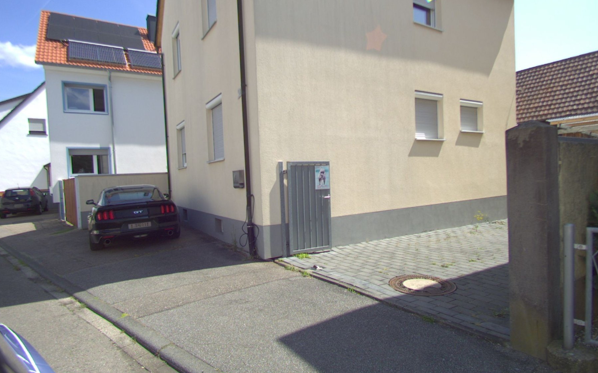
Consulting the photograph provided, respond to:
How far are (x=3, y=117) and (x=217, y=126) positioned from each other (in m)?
23.6

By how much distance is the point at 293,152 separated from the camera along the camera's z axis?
5.81 metres

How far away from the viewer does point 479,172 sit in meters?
9.01

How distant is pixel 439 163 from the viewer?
8051mm

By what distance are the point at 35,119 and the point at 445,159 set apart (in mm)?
27665

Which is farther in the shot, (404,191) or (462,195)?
(462,195)

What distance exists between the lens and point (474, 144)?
8.90 m

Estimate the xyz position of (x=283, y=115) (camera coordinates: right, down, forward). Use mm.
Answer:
(-264, -1197, 5710)

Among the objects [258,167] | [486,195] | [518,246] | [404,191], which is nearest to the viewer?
[258,167]

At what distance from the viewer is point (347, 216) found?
6512 millimetres

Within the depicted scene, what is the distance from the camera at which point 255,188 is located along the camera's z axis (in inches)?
225

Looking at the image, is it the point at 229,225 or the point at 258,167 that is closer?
the point at 258,167

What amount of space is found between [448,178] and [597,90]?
1373 cm

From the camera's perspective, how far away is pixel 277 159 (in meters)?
5.62

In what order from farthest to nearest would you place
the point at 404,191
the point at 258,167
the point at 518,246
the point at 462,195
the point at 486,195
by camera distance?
the point at 486,195, the point at 462,195, the point at 404,191, the point at 518,246, the point at 258,167

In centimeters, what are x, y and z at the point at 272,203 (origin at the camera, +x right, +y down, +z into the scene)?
(-46, 28, 558)

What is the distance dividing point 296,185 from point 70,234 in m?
7.69

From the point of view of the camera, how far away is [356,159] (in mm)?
6628

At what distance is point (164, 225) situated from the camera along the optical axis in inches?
273

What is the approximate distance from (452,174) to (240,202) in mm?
5377

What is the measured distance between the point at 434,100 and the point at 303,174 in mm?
4344

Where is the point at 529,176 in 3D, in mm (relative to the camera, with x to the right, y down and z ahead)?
(1859, -81, 2739)
